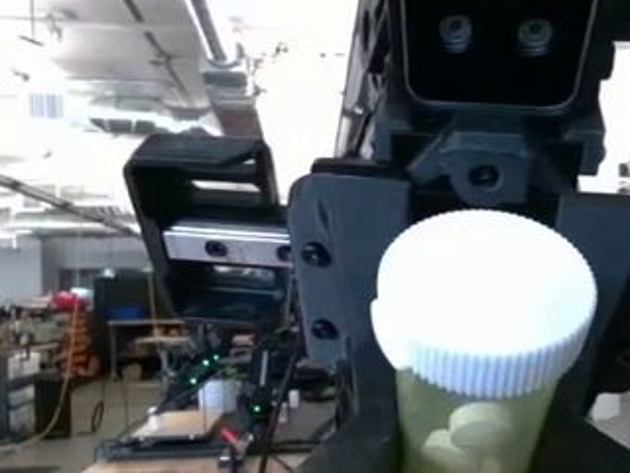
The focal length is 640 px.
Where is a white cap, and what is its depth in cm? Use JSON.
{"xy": [481, 310], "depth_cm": 7.1}
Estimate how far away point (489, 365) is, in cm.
6.9
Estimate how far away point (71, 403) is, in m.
5.217
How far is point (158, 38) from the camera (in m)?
4.139
